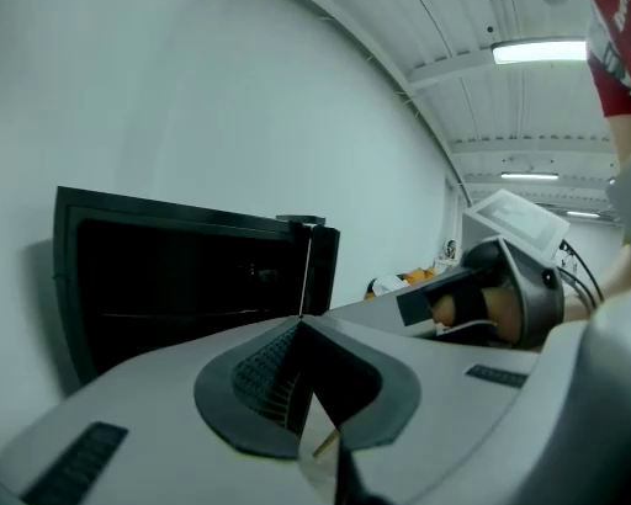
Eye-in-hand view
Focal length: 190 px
If I'm looking through this camera, how far away is the spot at <425, 101>? Say it as you would aloud.
Answer:
six feet
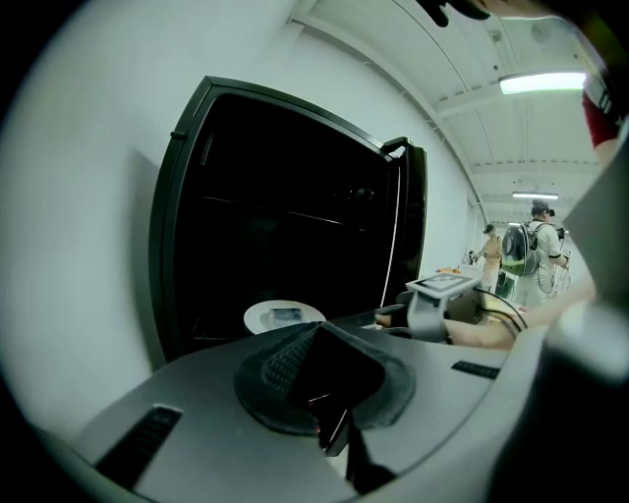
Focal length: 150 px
If I'm looking through this camera, how far away is the spot at <440, 243>? Say it as you would aloud.
Answer:
six feet
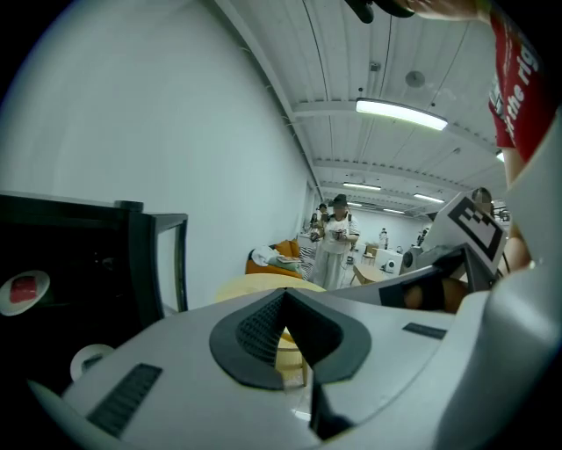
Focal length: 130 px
If I'm looking through this camera, how far away is the spot at <311, 172>? Say it as you would aloud.
Answer:
thirteen feet
